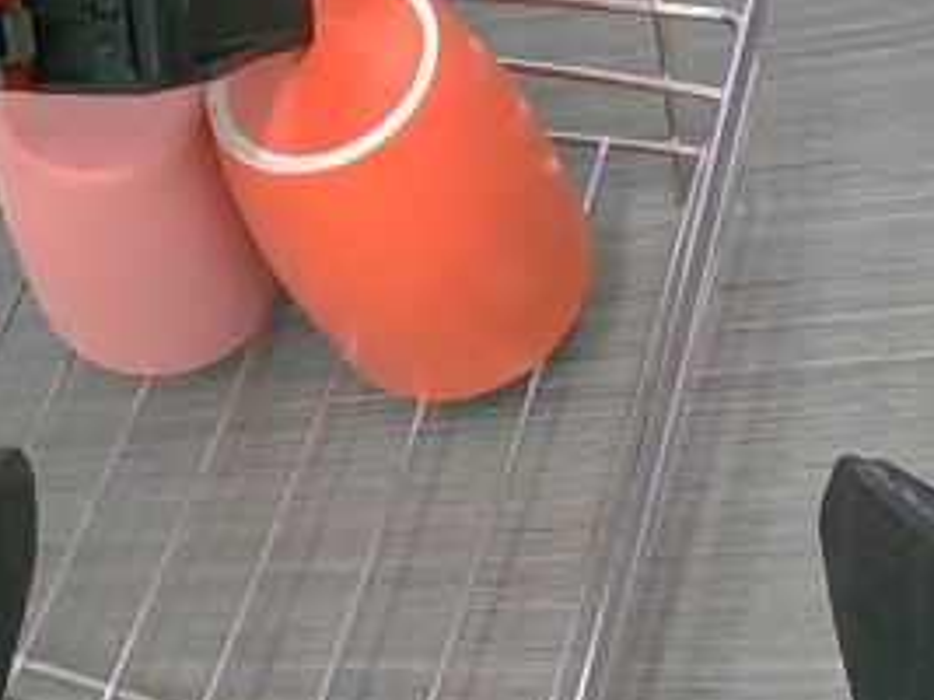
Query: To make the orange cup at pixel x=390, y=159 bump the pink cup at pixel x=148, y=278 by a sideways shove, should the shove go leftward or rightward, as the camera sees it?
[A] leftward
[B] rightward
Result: A
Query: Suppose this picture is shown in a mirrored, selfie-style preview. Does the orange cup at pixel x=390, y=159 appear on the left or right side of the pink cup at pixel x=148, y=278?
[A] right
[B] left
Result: B
